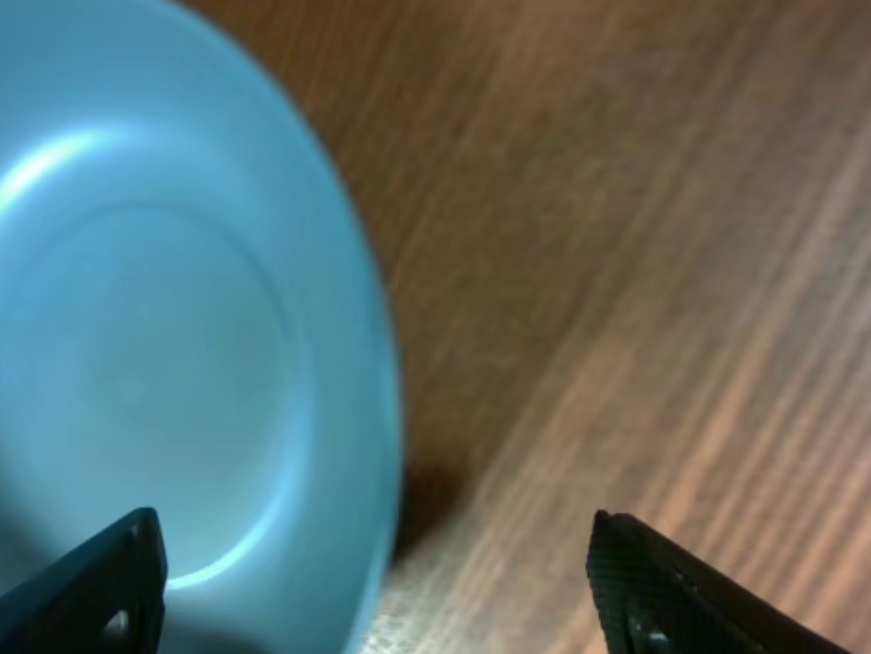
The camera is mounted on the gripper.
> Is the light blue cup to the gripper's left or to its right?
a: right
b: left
b: left
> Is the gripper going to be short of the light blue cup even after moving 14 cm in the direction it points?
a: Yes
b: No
b: No
